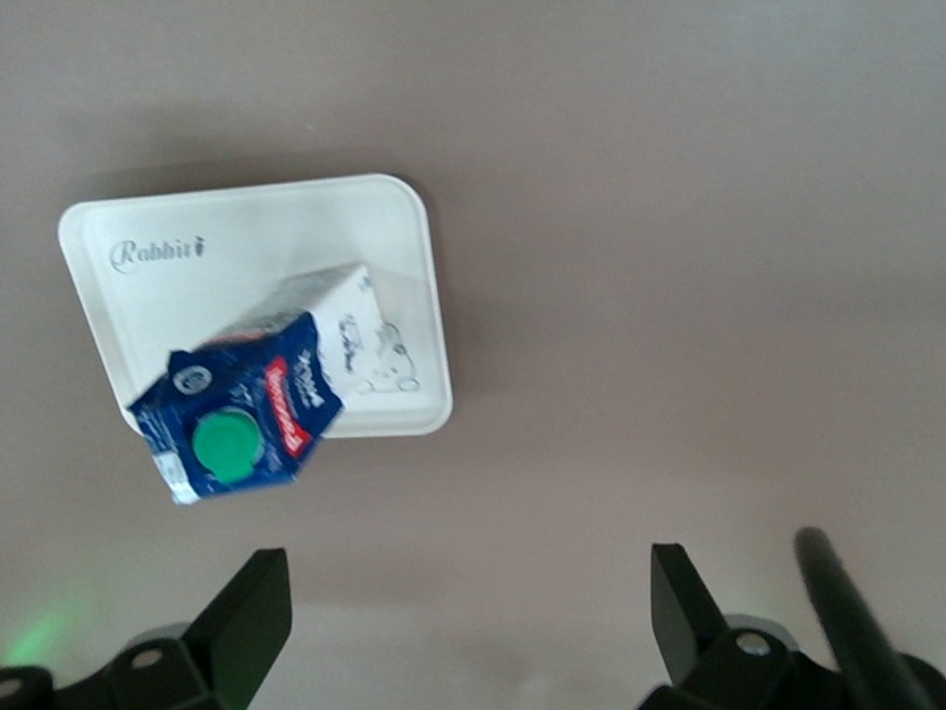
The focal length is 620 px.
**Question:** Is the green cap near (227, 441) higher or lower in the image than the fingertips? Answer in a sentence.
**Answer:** In the image, the green cap near (227, 441) appears higher than the fingertips.

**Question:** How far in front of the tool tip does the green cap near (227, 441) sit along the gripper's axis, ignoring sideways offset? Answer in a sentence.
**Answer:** Looking down the gripper's axis, the fingertips are behind the green cap near (227, 441) by 0.152 m.

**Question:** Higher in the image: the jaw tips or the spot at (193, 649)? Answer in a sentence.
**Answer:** The jaw tips are higher in the image.

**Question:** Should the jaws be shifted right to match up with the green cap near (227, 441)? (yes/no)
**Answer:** no

